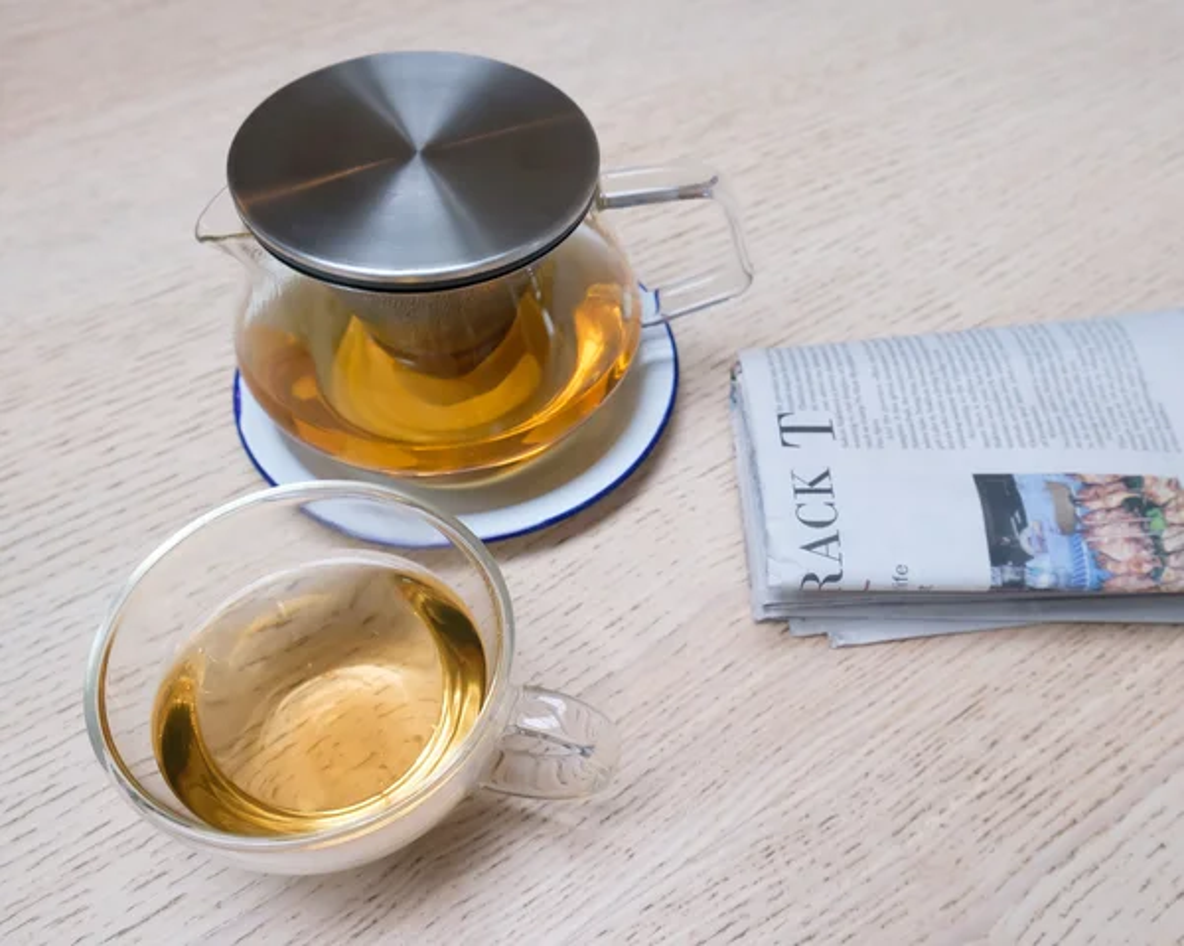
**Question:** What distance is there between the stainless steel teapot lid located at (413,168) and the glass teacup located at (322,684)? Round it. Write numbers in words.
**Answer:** Fourteen centimetres.

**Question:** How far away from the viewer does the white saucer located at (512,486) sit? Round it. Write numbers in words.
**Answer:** Forty-eight centimetres.

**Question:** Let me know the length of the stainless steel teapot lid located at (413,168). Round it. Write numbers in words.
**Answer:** Ten centimetres.

